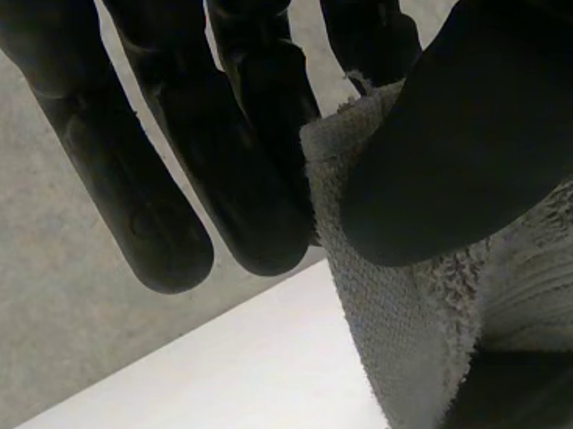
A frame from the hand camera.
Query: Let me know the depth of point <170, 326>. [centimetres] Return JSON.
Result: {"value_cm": 68.1}
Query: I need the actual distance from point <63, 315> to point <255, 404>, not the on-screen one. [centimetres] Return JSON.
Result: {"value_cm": 26.1}
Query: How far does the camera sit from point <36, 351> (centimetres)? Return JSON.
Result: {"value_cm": 64.7}
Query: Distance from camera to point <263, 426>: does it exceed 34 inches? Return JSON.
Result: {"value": false}
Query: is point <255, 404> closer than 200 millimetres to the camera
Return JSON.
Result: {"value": false}
